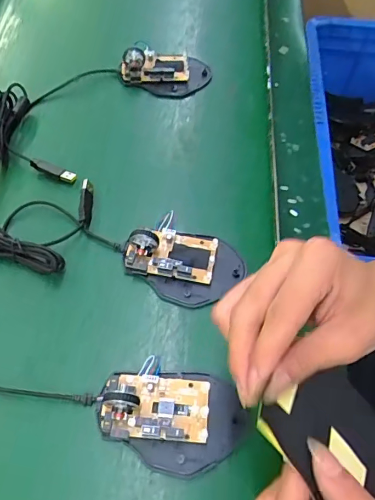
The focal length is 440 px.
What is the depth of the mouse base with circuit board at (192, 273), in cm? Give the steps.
Opposite edges: (123, 253), (244, 278)
True size ≈ 10.8 cm
Size in pixels = √((244 − 123)² + (278 − 253)²) = 124 px
Distance = focal length × true size ÷ size in pixels = 440 × 10.8 ÷ 124 = 38.3 cm
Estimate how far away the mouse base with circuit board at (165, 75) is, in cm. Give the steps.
Opposite edges: (120, 64), (209, 82)
True size ≈ 10.8 cm
Size in pixels = √((209 − 120)² + (82 − 64)²) = 91 px
Distance = focal length × true size ÷ size in pixels = 440 × 10.8 ÷ 91 = 52.2 cm
